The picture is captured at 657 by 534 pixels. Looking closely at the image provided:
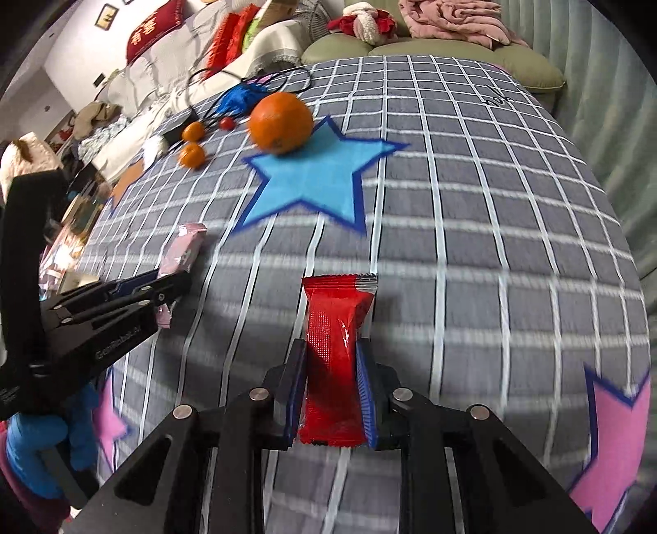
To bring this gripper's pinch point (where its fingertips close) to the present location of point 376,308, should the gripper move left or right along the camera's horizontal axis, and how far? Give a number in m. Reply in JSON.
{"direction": "right", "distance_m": 0.025}

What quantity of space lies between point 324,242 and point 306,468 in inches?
5.60

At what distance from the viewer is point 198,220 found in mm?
218

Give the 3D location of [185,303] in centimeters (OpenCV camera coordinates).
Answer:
(-11.6, 1.8, 17.8)

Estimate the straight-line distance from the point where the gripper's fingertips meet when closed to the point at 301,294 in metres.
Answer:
0.044

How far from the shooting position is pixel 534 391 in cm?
9.8

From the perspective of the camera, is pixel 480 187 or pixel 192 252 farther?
pixel 192 252

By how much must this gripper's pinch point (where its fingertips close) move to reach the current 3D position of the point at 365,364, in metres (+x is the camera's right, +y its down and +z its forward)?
(0.012, -0.005, -0.038)

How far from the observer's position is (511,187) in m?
0.153

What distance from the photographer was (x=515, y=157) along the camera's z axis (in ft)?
0.539

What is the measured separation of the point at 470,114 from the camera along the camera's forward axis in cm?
20.0

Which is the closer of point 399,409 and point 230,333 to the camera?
point 399,409

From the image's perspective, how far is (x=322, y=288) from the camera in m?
0.134

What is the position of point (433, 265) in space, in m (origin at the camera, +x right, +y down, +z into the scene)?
(0.062, -0.009, 0.145)

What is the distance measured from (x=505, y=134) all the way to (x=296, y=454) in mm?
320

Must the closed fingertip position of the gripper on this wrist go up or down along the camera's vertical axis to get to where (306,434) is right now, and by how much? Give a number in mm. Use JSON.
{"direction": "down", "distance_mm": 35}

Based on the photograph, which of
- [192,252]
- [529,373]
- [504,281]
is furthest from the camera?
[192,252]

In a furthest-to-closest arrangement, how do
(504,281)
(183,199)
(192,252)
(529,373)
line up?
(183,199) → (192,252) → (504,281) → (529,373)

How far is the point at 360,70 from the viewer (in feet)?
0.961

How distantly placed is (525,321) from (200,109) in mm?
606

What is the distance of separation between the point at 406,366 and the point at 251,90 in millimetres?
395

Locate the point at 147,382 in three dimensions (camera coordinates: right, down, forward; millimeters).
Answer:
(-152, 85, 157)

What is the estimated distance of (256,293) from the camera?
166mm

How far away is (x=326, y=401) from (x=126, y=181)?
0.528 m

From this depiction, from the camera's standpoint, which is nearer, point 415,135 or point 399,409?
point 399,409

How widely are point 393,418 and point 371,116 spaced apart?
27.0cm

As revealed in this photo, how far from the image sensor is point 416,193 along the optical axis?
0.169 meters
